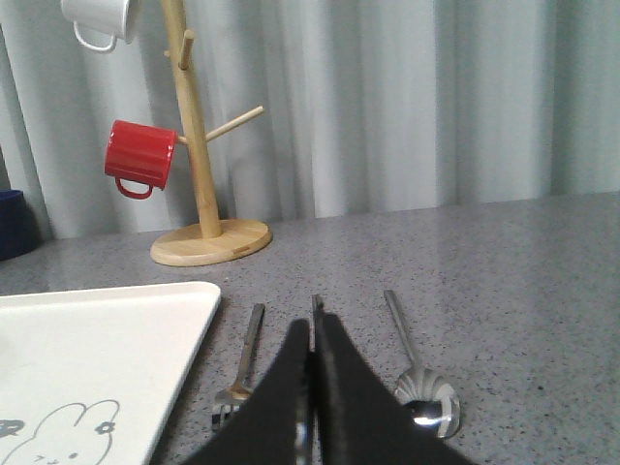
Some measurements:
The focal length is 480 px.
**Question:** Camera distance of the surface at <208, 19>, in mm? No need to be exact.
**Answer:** 616 millimetres

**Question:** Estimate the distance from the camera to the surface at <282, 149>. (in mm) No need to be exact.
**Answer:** 674 millimetres

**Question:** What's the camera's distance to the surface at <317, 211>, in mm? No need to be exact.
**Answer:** 690 millimetres

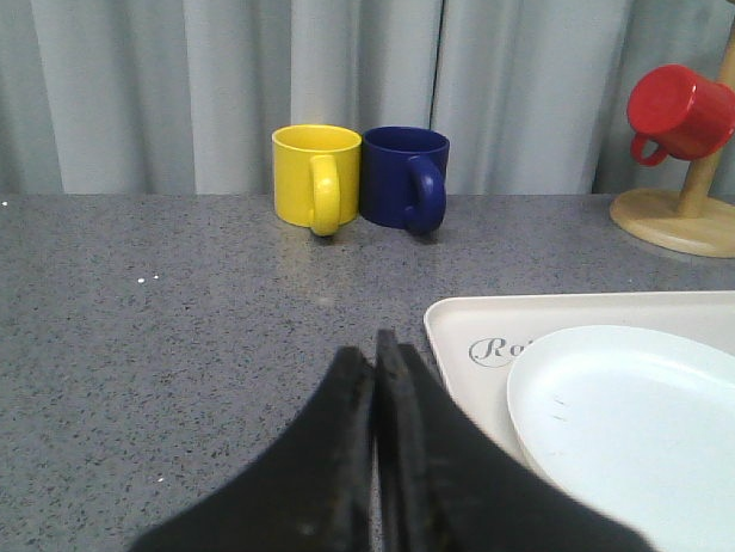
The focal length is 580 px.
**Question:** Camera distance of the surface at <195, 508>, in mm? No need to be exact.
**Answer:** 66 millimetres

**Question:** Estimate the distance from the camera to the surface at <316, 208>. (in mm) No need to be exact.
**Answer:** 524 millimetres

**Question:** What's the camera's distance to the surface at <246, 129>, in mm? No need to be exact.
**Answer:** 621 millimetres

